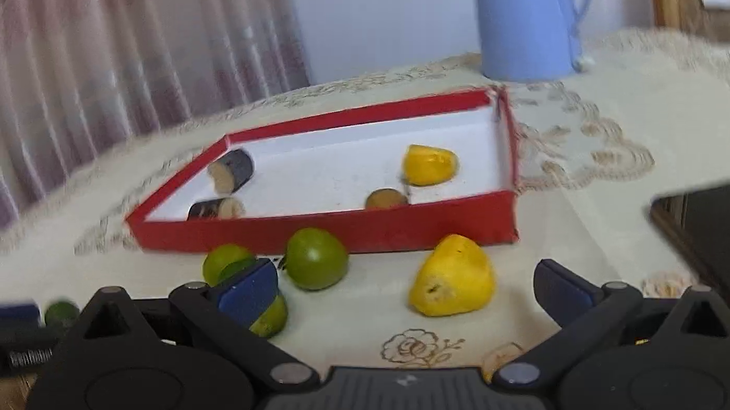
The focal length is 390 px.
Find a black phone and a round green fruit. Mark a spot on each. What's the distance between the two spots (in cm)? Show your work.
Black phone: pixel (729, 214), depth ~ 16.1 cm
Round green fruit: pixel (317, 256), depth ~ 19.7 cm
Offset in the image plane ~ 22.8 cm
Depth offset = 19.7 - 16.1 = 3.6 cm
Distance = sqrt(offset in the image plane**2 + depth offset**2) = sqrt(22.8**2 + 3.6**2) = 23.1 cm
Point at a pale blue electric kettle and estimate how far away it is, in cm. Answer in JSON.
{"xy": [528, 14], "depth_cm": 45.8}
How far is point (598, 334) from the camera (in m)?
0.065
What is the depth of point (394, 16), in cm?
120.9
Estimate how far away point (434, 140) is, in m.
0.357
